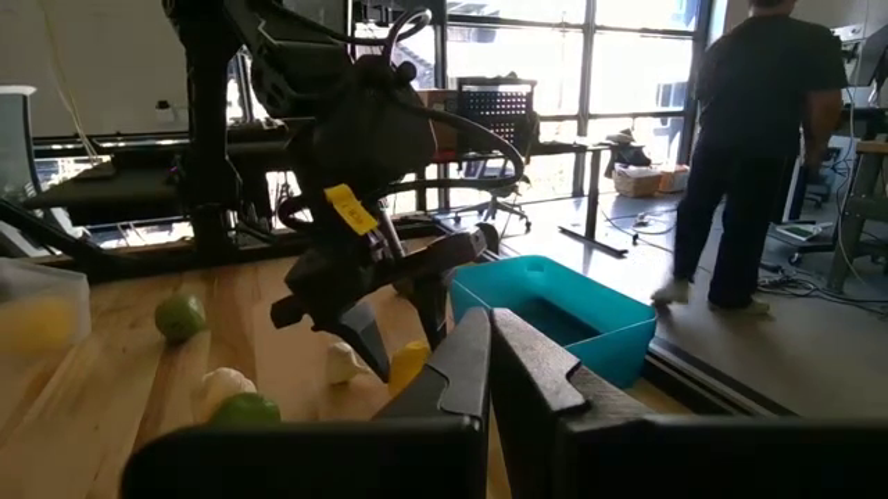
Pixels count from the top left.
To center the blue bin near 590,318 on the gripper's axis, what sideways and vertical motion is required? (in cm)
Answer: 13 centimetres right; 17 centimetres down
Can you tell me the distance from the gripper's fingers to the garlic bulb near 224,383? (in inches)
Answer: Approx. 12 inches
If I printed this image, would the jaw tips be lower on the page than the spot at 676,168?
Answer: Yes
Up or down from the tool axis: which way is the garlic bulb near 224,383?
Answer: Down
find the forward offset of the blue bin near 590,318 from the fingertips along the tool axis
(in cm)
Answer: Approx. 31 centimetres
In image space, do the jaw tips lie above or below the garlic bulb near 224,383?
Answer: Above
